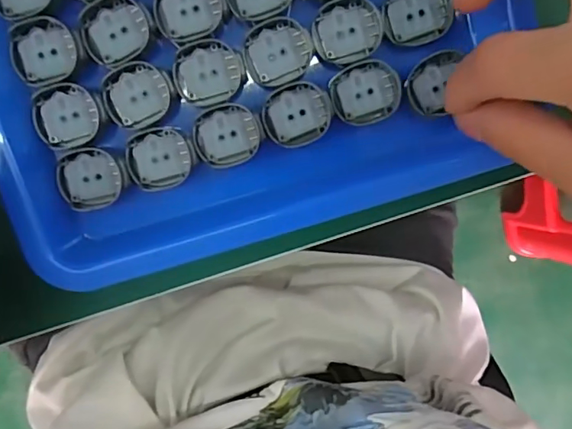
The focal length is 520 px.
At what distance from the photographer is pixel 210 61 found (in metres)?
0.22

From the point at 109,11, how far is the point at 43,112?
4.9 cm

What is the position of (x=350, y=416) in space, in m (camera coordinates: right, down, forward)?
(0.033, 0.104, 0.269)

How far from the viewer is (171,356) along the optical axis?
330 mm

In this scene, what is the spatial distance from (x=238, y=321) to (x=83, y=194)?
0.527 feet

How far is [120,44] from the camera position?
0.21m

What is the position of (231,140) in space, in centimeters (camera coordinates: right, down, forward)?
(-2.3, -3.2, 22.1)

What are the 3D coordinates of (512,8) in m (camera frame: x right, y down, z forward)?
(0.089, -0.081, 0.202)

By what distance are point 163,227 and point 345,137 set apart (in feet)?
0.29

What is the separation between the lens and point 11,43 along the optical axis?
20.9cm

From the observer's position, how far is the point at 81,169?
0.722 ft

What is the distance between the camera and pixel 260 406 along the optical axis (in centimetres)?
30.1

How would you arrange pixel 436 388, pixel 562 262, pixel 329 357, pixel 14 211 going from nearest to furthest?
pixel 14 211 < pixel 436 388 < pixel 329 357 < pixel 562 262

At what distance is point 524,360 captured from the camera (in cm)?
97.4

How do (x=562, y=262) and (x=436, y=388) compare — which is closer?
(x=436, y=388)

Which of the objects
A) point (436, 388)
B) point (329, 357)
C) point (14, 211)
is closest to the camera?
point (14, 211)

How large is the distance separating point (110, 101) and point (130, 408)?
0.652 ft

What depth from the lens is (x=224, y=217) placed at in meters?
0.23

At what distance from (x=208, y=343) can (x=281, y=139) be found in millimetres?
177

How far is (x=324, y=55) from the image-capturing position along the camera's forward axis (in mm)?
215

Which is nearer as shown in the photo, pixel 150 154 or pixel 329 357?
pixel 150 154

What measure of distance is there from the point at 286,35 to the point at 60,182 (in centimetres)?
11.2

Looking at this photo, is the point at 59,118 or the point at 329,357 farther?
the point at 329,357
